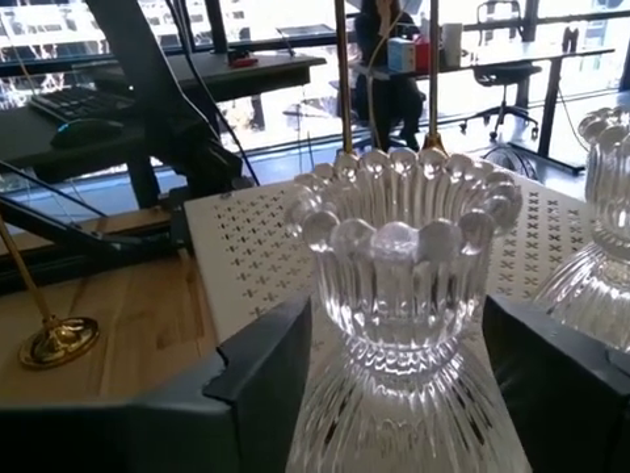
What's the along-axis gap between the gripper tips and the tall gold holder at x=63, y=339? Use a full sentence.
The approach depth from the fingertips to the tall gold holder at x=63, y=339 is about 0.243 m.
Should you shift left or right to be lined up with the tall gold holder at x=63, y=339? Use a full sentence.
With respect to the fingers, the tall gold holder at x=63, y=339 is located on the left.
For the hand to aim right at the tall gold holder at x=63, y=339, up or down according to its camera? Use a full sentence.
From the wrist cam's viewpoint, getting the tool on the tall gold holder at x=63, y=339 means going down.
